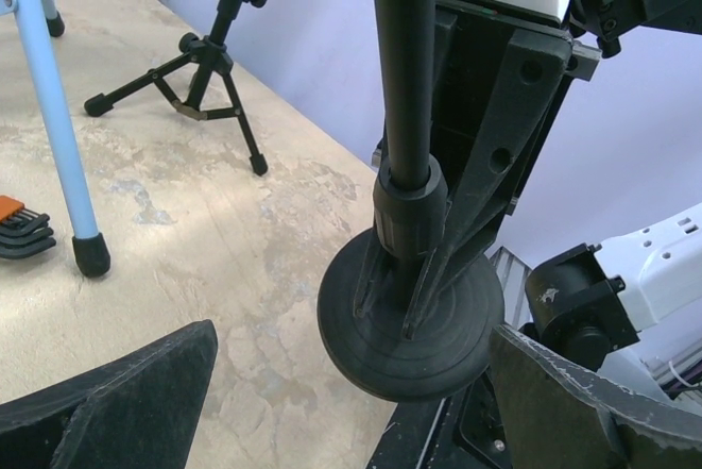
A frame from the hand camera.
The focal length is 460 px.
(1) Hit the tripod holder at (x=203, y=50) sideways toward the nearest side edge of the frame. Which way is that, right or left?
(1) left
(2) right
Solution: 1
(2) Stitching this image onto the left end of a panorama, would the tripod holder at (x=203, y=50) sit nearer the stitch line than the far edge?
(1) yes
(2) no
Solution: 2
